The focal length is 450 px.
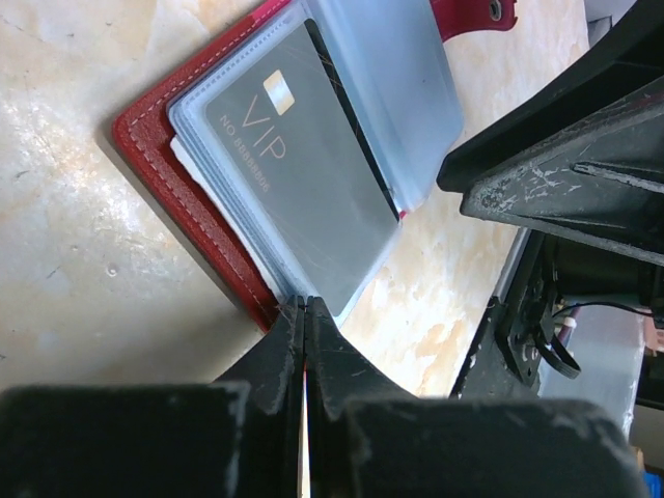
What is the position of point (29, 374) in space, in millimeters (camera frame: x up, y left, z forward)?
(-28, 68, 95)

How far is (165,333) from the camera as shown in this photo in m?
0.120

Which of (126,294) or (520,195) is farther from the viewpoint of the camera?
(520,195)

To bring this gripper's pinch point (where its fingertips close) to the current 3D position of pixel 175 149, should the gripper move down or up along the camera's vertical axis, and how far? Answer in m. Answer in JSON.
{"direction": "up", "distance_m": 0.044}

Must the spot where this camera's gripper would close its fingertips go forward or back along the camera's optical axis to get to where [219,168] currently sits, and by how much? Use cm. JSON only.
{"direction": "back", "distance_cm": 3.1}

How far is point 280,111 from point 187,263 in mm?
53

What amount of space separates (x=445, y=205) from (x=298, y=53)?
130mm

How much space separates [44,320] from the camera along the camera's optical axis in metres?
0.097

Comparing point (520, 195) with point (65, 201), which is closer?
point (65, 201)

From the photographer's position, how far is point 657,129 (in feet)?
0.457

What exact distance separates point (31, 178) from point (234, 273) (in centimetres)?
5.7

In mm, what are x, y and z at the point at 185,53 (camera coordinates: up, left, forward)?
(54, 40, 120)

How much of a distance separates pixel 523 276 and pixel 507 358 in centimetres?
5.7

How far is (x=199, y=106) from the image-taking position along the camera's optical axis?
11.2 centimetres

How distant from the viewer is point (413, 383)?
0.739 ft

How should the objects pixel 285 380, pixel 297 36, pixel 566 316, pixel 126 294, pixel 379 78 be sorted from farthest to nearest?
pixel 566 316 > pixel 379 78 > pixel 297 36 > pixel 126 294 > pixel 285 380

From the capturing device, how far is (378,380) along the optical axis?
8.2cm

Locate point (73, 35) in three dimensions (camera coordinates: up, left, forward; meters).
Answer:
(0.049, 0.059, 0.098)

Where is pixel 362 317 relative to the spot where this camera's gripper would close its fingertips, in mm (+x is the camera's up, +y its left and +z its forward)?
(-10, -22, 40)

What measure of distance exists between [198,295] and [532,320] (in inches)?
10.37

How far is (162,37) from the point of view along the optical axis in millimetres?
115

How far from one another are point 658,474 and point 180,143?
4933mm

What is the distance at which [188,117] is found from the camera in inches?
4.32

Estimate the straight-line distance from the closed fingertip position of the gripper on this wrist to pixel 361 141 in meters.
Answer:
0.064

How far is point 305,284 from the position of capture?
14.7 cm

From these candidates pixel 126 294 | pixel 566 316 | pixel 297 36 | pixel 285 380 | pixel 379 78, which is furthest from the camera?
pixel 566 316
